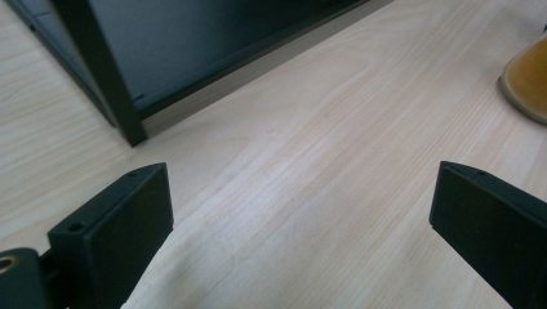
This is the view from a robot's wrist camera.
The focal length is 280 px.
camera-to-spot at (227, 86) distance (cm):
20.6
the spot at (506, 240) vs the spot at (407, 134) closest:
spot at (506, 240)
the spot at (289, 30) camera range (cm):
23.1
